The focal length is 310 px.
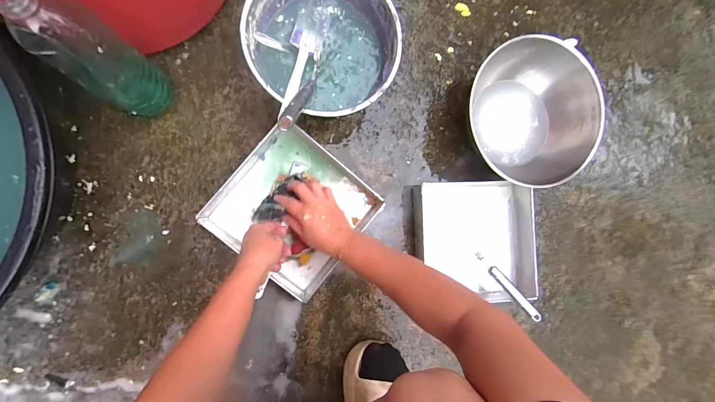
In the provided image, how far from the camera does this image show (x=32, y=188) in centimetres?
33.3

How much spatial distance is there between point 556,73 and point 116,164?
70.5cm

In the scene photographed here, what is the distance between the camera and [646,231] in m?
0.647

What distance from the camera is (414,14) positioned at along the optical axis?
0.556 m

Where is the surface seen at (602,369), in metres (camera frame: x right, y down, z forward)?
(0.489, 0.336, 0.624)

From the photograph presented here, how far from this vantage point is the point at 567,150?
54.9 cm

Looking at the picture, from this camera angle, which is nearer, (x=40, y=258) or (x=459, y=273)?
(x=40, y=258)

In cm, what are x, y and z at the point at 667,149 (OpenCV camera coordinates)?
(64.8, -10.8, 65.3)

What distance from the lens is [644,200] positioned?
25.52 inches

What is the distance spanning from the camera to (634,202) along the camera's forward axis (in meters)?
0.636

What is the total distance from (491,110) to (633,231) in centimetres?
40.3

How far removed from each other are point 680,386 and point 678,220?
33.1 cm

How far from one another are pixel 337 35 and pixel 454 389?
47.8cm

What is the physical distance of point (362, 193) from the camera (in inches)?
21.36

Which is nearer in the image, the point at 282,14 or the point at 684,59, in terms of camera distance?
the point at 282,14

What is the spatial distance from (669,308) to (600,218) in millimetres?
235

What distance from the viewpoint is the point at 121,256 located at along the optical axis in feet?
1.599

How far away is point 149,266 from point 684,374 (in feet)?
3.344

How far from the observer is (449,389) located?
0.769ft

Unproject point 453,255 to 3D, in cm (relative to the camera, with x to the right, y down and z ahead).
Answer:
(20.6, 11.7, 67.1)

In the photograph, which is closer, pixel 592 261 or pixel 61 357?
pixel 61 357
